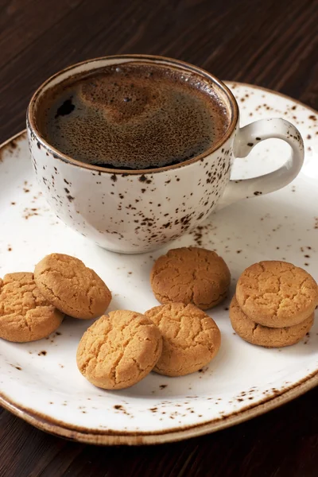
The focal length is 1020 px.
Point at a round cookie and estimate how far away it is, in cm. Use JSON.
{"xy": [119, 350], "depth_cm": 37.3}
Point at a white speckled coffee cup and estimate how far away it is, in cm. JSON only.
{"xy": [160, 188], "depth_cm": 39.4}
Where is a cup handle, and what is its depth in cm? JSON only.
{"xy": [270, 178], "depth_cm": 43.4}
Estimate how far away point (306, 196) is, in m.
0.460
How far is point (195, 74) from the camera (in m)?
0.447
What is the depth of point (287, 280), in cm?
39.8
